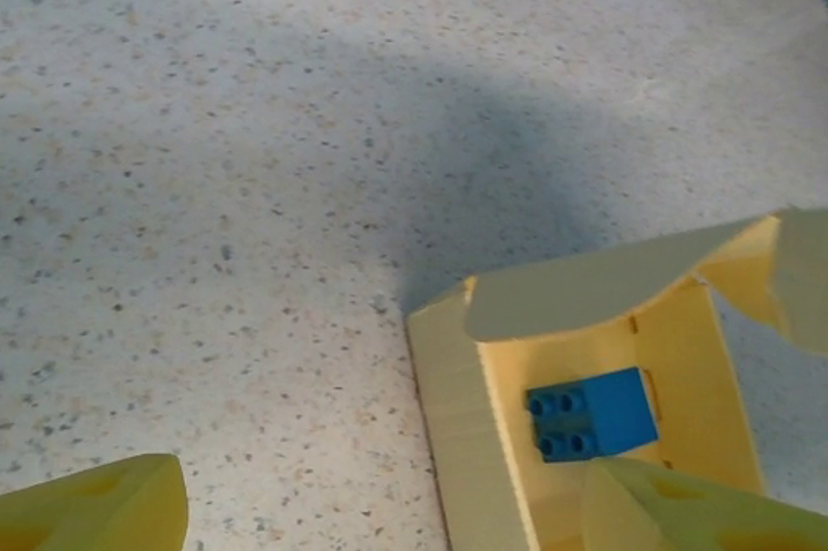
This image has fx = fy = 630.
Were the small blue brick at (593, 415) moved across to the gripper's other side, would it appear left of the gripper in the image?
a. no
b. yes
Answer: b
Suppose the small blue brick at (593, 415) gets nudged to the right in the picture; would it end up more centred?
a. no
b. yes
Answer: a
